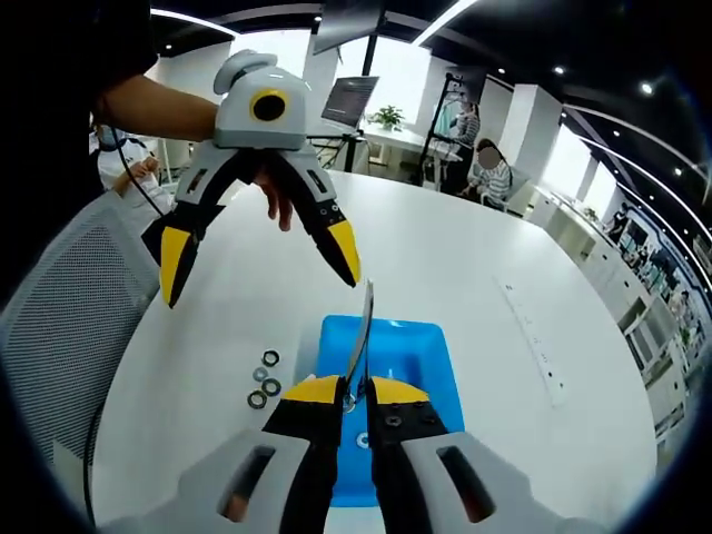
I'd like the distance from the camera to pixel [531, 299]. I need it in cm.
Around 39.5 cm.
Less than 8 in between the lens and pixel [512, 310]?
No.
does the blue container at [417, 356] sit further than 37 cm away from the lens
No.
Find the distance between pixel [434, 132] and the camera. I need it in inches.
Around 62.5 in.
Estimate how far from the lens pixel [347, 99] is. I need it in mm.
Around 752 mm.
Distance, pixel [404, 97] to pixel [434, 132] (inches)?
Around 96.1 in.
